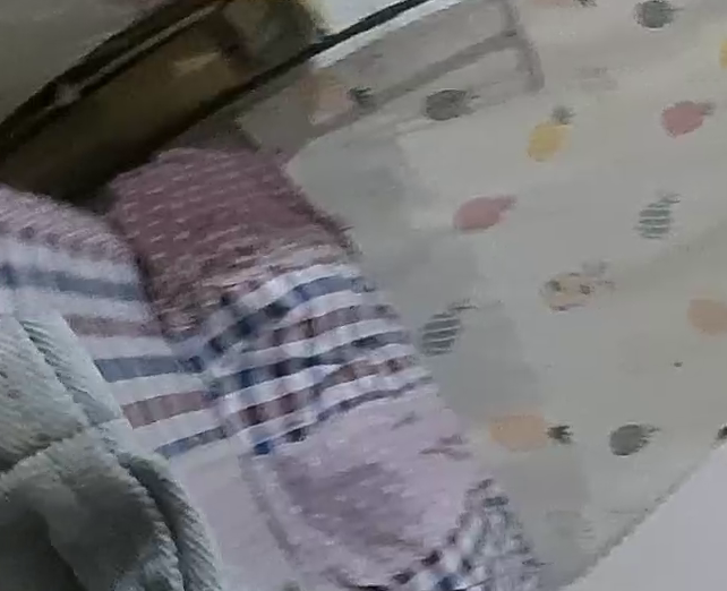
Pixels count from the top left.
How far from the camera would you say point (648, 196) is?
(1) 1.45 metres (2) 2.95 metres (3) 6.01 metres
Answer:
(1)
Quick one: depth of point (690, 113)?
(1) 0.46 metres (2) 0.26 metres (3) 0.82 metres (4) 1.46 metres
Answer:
(4)
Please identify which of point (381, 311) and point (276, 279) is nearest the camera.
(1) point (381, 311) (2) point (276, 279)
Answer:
(2)
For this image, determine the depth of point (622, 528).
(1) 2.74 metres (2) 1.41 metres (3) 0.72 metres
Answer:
(2)
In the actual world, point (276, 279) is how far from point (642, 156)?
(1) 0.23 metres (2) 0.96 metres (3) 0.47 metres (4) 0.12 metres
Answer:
(2)
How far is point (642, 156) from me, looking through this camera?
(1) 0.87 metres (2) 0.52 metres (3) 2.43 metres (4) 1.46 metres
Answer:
(4)
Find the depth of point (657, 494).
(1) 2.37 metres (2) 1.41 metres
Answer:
(2)
